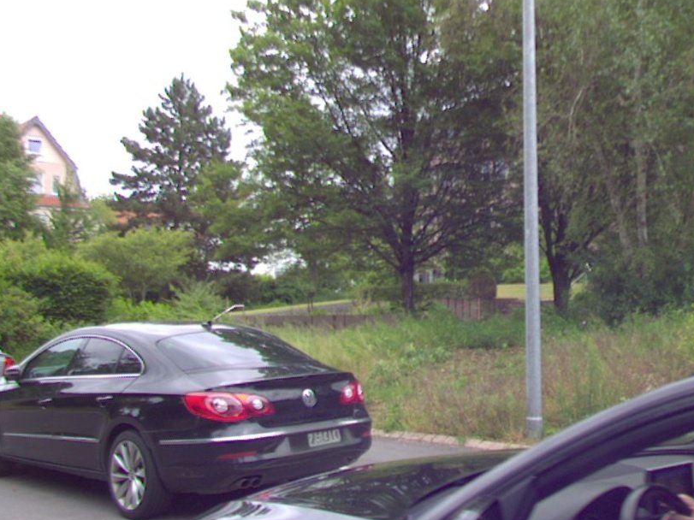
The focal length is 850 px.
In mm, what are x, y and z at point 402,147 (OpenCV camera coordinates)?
(1247, -2353, 18512)

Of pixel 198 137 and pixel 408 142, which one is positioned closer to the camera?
pixel 408 142

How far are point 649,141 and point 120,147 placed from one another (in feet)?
128

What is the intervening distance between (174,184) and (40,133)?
26819 mm

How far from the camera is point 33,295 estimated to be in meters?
25.2

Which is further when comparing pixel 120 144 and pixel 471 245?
pixel 120 144

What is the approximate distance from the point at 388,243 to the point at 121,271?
1221cm

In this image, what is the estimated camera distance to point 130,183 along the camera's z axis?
46.7 m

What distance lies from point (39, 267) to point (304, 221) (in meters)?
10.3

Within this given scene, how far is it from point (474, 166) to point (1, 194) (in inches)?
1011

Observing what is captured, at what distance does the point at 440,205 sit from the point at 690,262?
8022 millimetres

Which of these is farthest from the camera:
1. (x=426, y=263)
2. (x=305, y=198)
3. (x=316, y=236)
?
(x=426, y=263)

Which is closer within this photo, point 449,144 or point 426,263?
point 449,144

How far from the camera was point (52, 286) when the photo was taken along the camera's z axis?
25.5m

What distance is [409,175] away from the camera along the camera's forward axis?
62.3 ft

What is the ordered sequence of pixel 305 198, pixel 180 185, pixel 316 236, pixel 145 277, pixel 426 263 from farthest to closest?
pixel 180 185 → pixel 145 277 → pixel 426 263 → pixel 305 198 → pixel 316 236

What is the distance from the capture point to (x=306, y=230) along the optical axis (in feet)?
72.7

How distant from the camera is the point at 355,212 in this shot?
20993 millimetres

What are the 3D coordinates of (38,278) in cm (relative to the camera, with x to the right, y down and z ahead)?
(-861, 54, 2527)

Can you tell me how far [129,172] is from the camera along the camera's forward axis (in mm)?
45402

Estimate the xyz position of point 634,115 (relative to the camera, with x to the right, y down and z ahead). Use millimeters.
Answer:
(3670, -1778, 10606)

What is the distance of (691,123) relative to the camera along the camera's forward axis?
11.4 m

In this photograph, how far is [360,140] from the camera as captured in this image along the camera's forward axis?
59.5 feet
